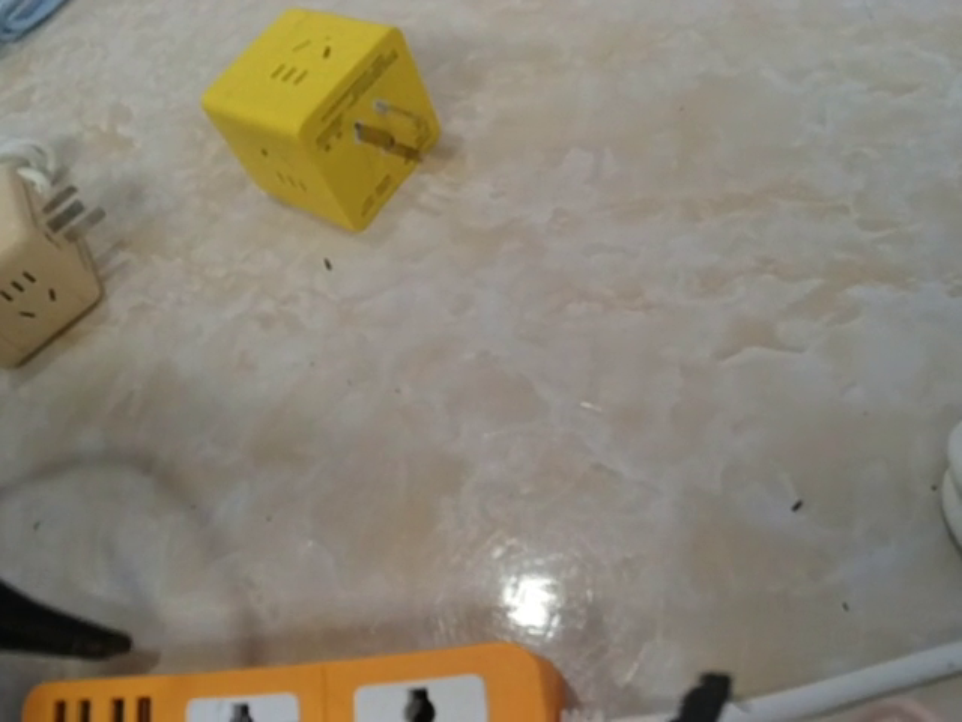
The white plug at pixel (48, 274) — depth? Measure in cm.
From where the picture was taken, the white plug at pixel (48, 274) is about 29.1 cm away.
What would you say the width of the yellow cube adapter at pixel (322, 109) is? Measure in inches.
The yellow cube adapter at pixel (322, 109) has a width of 3.2 in.
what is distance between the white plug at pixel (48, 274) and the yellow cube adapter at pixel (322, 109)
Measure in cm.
The white plug at pixel (48, 274) and the yellow cube adapter at pixel (322, 109) are 13.9 cm apart.
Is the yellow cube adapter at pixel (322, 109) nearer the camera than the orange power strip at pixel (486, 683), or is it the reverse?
From the camera's viewpoint, the closer of the yellow cube adapter at pixel (322, 109) and the orange power strip at pixel (486, 683) is the orange power strip.
